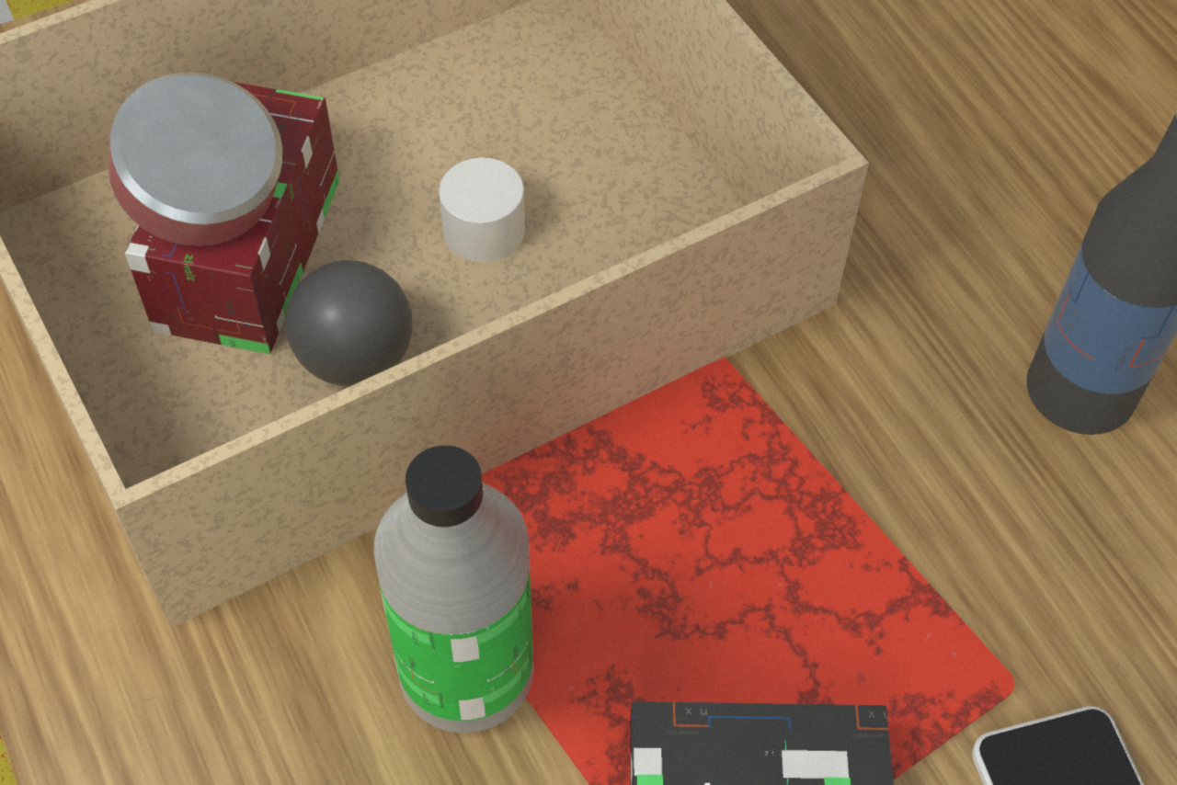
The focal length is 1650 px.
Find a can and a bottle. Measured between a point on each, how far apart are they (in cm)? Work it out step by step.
Can: pixel (194, 158), depth ≈ 82.6 cm
Bottle: pixel (456, 594), depth ≈ 67.2 cm
Gap across the image ≈ 24.5 cm
Depth gap = 82.6 - 67.2 = 15.4 cm
Total distance = √(gap across the image² + depth gap²) = √(24.5² + 15.4²) = 28.9 cm
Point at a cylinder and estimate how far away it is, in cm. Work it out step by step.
Position in the image: (482, 210)
Edge pixels: (480, 158), (483, 261)
Size in pixels = √((483 - 480)² + (261 - 158)²) = 103 px
True size ≈ 5.8 cm
Distance from the camera = focal length · true size / size in pixels = 1650 · 5.8 / 103 = 92.9 cm
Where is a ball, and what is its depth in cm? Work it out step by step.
Position in the image: (348, 322)
Edge pixels: (290, 347), (404, 295)
Size in pixels = √((404 - 290)² + (347 - 295)²) = 125 px
True size ≈ 6.5 cm
Distance from the camera = focal length · true size / size in pixels = 1650 · 6.5 / 125 = 85.8 cm
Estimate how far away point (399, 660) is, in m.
0.750
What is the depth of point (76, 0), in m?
1.054
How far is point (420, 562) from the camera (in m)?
0.667
